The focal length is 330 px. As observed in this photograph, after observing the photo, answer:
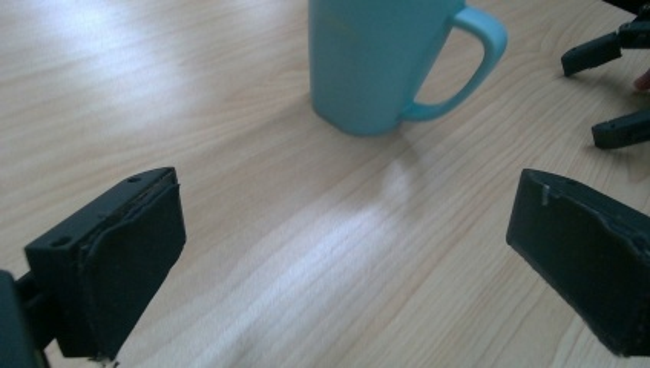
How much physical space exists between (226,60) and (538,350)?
0.918ft

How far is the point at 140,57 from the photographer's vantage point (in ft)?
0.848

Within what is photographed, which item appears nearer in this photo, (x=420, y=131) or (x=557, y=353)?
(x=557, y=353)

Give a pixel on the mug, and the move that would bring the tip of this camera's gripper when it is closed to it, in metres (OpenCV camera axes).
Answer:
(384,62), offset (0.022, -0.068, 0.067)

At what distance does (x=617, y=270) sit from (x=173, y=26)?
13.01 inches

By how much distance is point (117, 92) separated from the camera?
23.4 cm

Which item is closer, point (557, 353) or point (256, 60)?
point (557, 353)

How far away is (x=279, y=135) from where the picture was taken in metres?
0.226

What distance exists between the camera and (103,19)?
28.2 centimetres

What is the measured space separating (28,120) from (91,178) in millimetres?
69

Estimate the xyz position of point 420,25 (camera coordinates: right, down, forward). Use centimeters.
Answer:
(4.7, -7.7, 16.1)

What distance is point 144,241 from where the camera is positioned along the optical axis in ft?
0.243

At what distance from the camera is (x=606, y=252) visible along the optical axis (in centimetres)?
6.4

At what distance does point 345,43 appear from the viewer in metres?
0.177

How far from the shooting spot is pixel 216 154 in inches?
8.32

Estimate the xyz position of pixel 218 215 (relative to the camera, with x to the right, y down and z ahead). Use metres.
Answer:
(-0.060, 0.018, 0.187)

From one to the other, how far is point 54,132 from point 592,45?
1.365 feet

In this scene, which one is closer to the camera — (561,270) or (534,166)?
(561,270)
